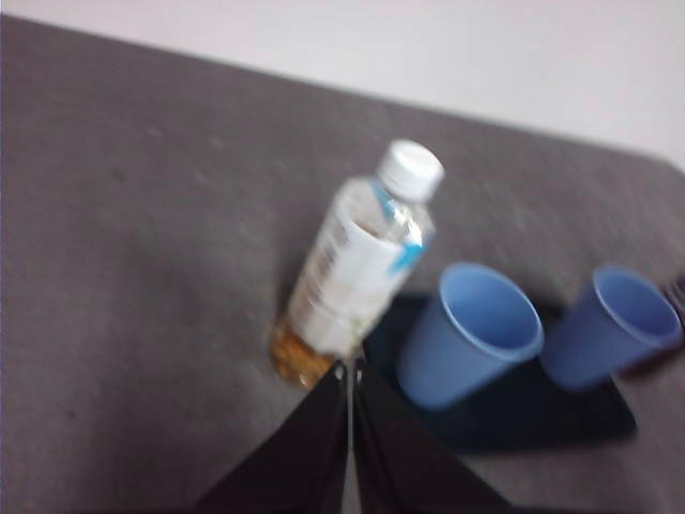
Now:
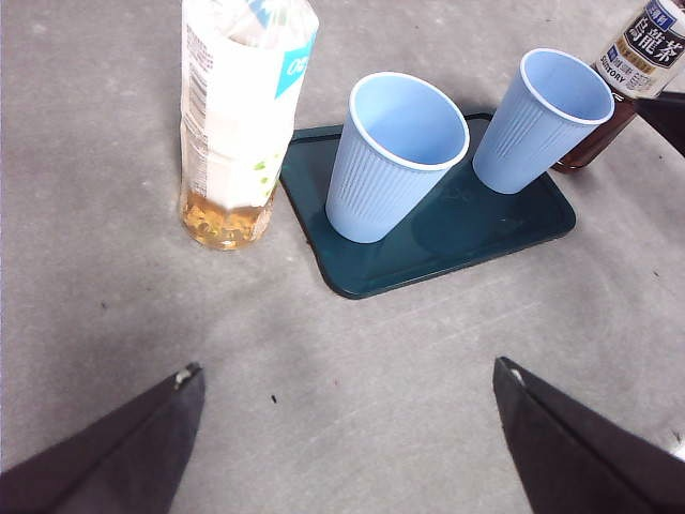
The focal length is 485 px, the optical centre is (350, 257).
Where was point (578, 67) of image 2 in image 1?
[647, 289]
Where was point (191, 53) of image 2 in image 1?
[329, 231]
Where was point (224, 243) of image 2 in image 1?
[301, 380]
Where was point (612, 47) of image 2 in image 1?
[681, 279]
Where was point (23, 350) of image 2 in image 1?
[113, 440]
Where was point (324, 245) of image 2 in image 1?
hidden
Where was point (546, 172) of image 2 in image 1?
[611, 380]
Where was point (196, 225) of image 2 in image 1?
[283, 359]
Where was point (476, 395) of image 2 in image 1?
out of view
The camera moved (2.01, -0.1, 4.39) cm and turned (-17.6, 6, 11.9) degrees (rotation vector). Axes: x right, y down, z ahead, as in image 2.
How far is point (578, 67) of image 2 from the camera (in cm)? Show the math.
In image 1: (647, 289)
Lens distortion: small
With the camera's turn undone = (647, 289) rotated by (17.6, -6, -11.9) degrees = (578, 84)
Disparity in y = 84 - 67 = 17 px
Pixels from centre = 84 - 257 = -173 px
Depth = (focal length * move down - pixels from centre * move ahead) / disparity = (485 * (-0.1) - (-173) * 4.39) / 17 = (-48.5 - (-759.47)) / 17 = 710.97 / 17 = 41.8 cm
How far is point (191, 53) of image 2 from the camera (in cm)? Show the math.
In image 1: (329, 231)
Lens distortion: small
With the camera's turn undone = (329, 231) rotated by (17.6, -6, -11.9) degrees = (253, 85)
Disparity in x = 253 - 191 = 62 px
Pixels from centre = 253 - 350 = -97 px
Depth = (focal length * move right - pixels from centre * move ahead) / disparity = (485 * 2.01 - (-97) * 4.39) / 62 = (974.85 - (-425.83)) / 62 = 1400.68 / 62 = 22.6 cm
